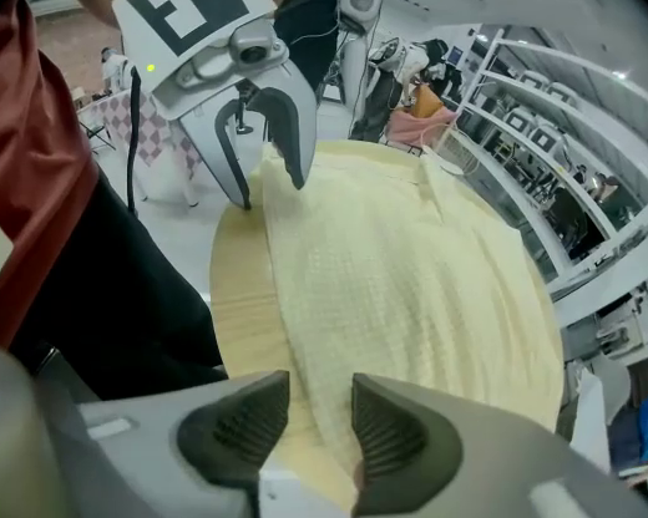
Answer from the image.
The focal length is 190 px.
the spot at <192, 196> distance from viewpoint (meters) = 1.11
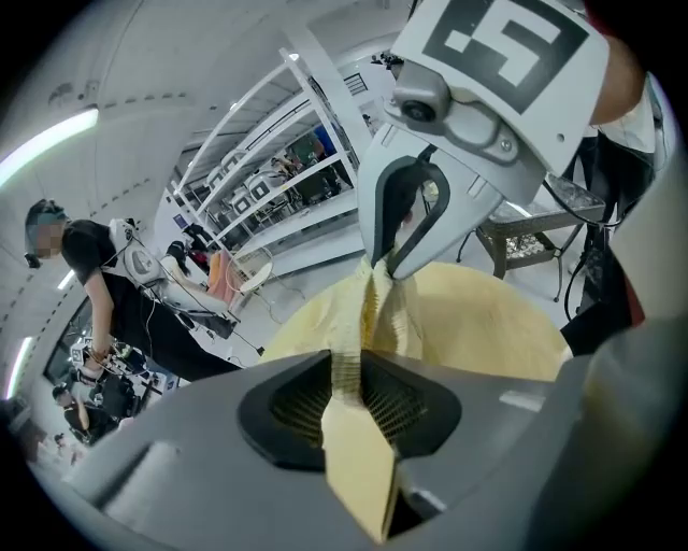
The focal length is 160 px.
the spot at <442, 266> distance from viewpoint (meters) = 0.33
